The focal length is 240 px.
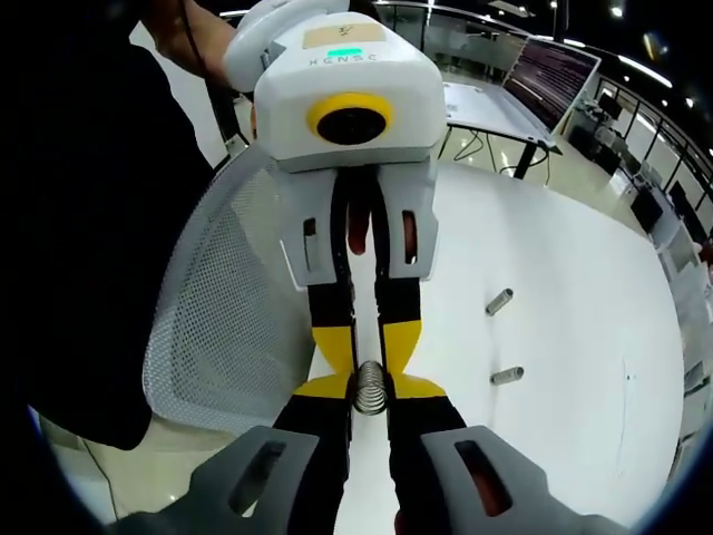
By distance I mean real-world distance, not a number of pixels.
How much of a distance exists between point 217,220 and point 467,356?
1.072 feet

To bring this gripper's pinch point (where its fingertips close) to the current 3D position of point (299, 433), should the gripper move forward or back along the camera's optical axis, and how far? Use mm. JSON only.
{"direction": "back", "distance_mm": 66}

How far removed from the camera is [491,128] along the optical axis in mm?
336

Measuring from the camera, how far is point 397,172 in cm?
10.8

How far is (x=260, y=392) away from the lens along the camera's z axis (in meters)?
0.204

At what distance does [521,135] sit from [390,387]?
481 millimetres

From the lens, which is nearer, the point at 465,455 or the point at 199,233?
the point at 465,455

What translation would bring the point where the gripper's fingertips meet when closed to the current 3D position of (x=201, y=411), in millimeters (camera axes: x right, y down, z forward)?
(-134, 49, 2)

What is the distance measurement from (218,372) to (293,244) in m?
0.150

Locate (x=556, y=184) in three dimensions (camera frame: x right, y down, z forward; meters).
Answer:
(2.060, -0.944, 1.799)

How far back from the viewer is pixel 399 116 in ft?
0.212

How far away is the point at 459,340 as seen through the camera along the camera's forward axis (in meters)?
0.272

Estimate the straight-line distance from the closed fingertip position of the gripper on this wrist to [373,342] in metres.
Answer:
0.150

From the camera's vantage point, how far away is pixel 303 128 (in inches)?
2.69

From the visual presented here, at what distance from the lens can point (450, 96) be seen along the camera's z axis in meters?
0.419

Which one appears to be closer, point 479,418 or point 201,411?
point 201,411

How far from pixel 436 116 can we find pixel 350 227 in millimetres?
88

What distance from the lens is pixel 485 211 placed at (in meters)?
0.398

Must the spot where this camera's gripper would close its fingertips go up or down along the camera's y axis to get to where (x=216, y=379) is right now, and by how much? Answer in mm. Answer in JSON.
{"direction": "down", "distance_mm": 32}

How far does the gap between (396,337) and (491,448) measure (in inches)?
3.08

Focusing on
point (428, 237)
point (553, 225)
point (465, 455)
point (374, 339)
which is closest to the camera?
point (465, 455)

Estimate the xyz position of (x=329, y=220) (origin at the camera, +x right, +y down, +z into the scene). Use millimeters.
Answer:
(-18, -26, 115)

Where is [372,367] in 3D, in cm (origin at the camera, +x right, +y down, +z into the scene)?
(0.4, 5.3, 12.5)

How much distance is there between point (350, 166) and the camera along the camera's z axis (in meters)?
0.112

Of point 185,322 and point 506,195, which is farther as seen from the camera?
point 506,195

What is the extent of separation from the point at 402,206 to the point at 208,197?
20.2 centimetres

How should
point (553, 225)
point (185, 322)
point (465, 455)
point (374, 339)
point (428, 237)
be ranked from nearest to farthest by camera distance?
point (465, 455) < point (428, 237) < point (185, 322) < point (374, 339) < point (553, 225)
